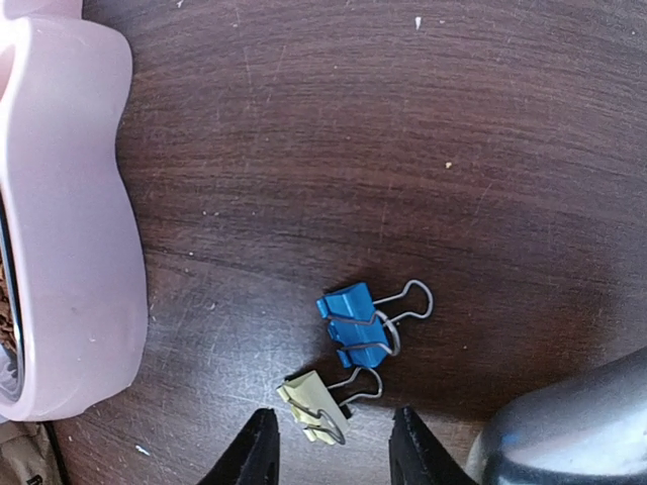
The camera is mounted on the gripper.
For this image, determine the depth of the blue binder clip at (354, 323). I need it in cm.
Roughly 10.4 cm.
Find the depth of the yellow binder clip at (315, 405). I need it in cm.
11.1 cm from the camera.
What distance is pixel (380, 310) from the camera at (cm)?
Maybe 11.1 cm.
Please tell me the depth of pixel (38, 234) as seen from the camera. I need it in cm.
Estimated at 8.9 cm.
